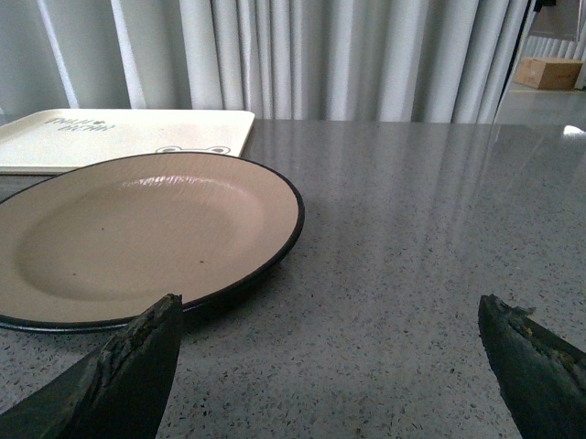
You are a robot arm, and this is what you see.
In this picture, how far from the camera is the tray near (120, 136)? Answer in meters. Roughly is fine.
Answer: 0.57 meters
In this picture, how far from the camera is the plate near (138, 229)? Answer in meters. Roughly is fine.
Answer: 0.30 meters
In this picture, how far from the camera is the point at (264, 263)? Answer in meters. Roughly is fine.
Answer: 0.21 meters
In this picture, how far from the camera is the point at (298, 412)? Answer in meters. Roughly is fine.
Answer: 0.18 meters
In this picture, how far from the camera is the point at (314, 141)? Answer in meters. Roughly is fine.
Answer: 0.57 meters
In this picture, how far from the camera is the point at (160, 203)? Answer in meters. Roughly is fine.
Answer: 0.33 meters
